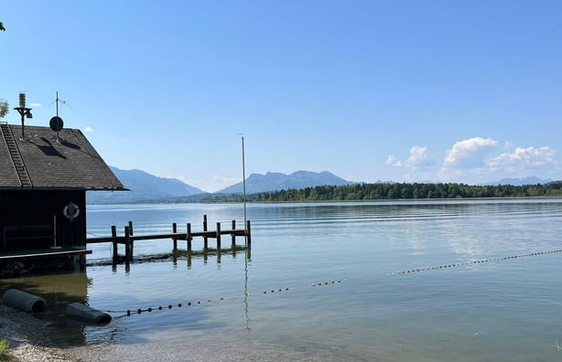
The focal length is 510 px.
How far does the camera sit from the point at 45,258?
27756mm

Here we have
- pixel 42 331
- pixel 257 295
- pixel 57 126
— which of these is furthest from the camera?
pixel 57 126

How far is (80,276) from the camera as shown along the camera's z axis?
28.2 meters

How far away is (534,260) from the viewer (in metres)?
32.3

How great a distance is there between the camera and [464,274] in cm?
2743

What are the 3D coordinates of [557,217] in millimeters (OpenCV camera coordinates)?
(40814, 5354, 76464)

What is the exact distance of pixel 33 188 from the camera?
26347mm

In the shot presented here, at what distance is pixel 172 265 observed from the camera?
34236mm

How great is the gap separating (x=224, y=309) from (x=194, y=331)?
3667mm

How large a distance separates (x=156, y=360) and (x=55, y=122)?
79.6 feet

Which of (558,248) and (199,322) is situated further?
(558,248)

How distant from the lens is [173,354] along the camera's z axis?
13849 millimetres

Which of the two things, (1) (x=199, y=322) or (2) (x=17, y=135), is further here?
(2) (x=17, y=135)

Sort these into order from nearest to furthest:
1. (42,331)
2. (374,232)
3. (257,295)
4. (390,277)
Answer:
(42,331)
(257,295)
(390,277)
(374,232)

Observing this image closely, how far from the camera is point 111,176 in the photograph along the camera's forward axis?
101 ft

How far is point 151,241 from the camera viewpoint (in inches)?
2105

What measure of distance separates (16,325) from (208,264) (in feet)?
63.3

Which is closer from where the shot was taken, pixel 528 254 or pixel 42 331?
pixel 42 331

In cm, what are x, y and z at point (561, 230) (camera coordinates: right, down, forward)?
(2865, 511, 5294)

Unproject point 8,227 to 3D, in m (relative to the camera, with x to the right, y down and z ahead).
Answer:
(-14.23, 2.42, 26.58)

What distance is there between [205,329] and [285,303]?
4990 mm

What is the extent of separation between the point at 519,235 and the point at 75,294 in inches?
1625

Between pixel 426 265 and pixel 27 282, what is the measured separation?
22252 mm
